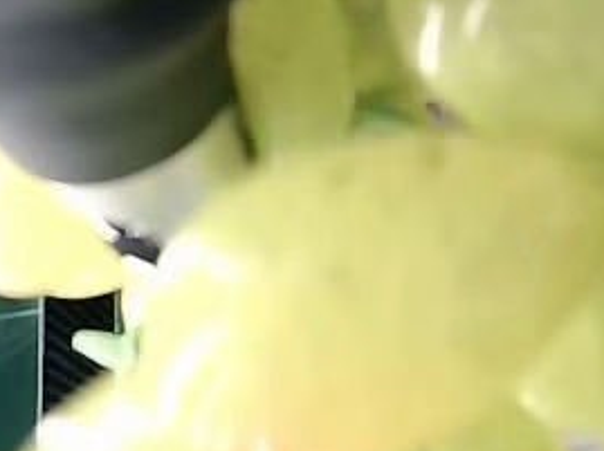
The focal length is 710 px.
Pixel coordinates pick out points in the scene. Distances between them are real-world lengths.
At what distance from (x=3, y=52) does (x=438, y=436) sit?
0.048 meters

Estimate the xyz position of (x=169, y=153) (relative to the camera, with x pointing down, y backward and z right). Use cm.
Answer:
(-0.7, -7.1, -1.3)

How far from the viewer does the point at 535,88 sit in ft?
0.193

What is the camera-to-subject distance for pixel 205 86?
68 millimetres

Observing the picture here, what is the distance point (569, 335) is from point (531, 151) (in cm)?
1.6

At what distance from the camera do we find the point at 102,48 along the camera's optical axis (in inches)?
2.30

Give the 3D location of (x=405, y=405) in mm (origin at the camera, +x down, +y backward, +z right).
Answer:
(14, -60, 9)

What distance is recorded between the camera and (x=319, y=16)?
7.6 cm

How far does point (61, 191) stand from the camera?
2.91 inches

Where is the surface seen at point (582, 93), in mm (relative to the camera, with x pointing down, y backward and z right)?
(-11, -58, 24)

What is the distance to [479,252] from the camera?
58mm

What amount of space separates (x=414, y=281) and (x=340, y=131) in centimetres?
2.3

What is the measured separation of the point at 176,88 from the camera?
65 mm

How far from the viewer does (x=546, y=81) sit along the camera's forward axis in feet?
0.191

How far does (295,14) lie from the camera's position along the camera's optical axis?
0.245 ft

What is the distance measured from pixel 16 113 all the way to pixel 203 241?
2.0 cm

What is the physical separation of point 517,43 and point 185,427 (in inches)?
1.67
